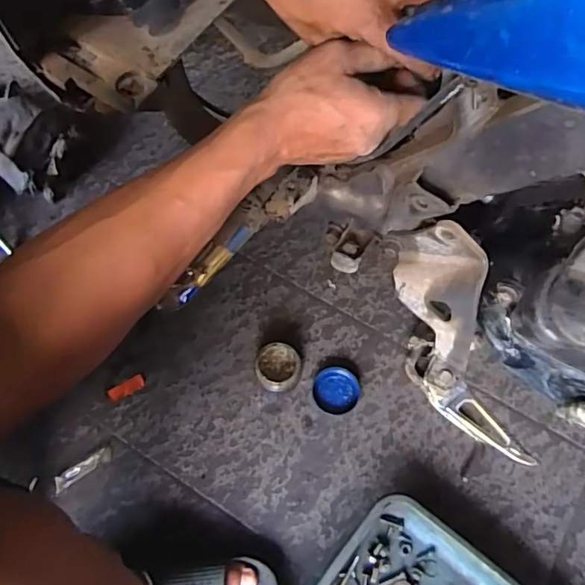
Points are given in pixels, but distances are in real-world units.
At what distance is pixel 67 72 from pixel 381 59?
36.4 centimetres

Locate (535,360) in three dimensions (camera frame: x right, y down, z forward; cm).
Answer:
(18.0, 5.1, 38.3)

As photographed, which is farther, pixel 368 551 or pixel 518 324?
pixel 368 551

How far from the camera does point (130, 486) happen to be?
61.2cm

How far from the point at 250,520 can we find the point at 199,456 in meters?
0.097

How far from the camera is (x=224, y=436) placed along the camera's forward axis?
633 mm

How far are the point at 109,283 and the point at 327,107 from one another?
192mm

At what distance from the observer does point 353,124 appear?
0.372m

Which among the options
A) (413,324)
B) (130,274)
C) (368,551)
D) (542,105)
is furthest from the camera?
(413,324)

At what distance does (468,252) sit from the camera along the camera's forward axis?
1.247 ft

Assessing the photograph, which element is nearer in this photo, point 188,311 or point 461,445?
point 461,445

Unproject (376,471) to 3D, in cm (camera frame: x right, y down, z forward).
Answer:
(10.2, 21.8, 61.9)

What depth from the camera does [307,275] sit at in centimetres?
72.5

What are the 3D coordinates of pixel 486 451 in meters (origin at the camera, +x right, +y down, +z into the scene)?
(0.237, 0.196, 0.629)

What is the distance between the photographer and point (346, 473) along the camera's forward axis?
2.033 feet

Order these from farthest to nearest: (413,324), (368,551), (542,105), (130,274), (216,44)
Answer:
(216,44) > (413,324) > (368,551) > (130,274) > (542,105)

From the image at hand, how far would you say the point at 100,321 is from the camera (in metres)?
0.321

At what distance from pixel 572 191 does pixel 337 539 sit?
1.455ft

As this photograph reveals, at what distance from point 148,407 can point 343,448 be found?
25.1 centimetres

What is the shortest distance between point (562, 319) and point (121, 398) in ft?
1.739

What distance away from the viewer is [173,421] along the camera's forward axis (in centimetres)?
64.2

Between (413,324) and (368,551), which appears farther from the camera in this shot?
(413,324)

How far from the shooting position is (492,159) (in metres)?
0.320
